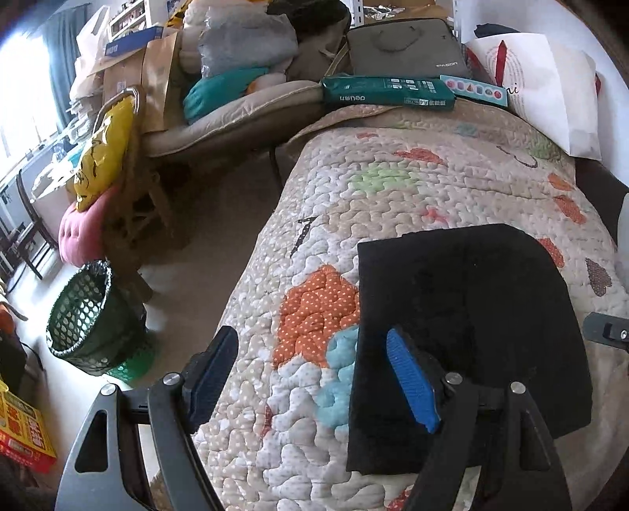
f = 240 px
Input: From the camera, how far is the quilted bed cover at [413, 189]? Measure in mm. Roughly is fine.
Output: roughly 292 millimeters
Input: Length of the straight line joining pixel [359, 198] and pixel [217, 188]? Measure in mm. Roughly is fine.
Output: roughly 956 millimeters
